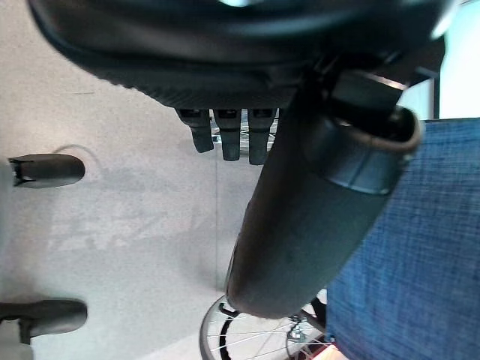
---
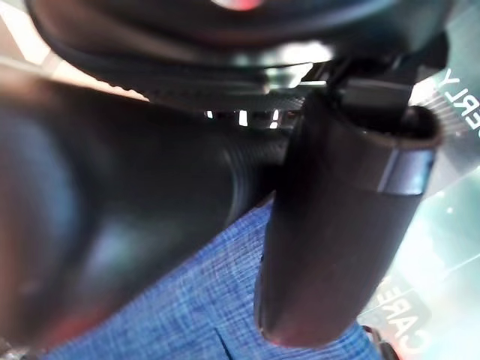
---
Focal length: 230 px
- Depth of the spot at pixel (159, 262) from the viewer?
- 1.7 in.
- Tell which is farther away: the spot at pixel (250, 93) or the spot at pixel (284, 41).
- The spot at pixel (250, 93).
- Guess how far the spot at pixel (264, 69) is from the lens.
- 2.0 in.
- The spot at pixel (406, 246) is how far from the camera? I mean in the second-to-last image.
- 14.1 in.
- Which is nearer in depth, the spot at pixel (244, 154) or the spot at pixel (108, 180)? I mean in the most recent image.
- The spot at pixel (108, 180).
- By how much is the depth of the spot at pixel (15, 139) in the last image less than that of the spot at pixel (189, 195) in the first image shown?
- 24.3 in.
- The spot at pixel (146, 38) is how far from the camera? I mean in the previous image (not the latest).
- 1.8 in.
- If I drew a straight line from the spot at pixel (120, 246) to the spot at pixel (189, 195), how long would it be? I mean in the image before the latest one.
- 8.3 in.
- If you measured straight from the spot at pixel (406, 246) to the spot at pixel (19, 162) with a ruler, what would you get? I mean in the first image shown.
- 27.8 in.
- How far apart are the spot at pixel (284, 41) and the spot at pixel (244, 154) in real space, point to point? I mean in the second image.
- 1.1 in.
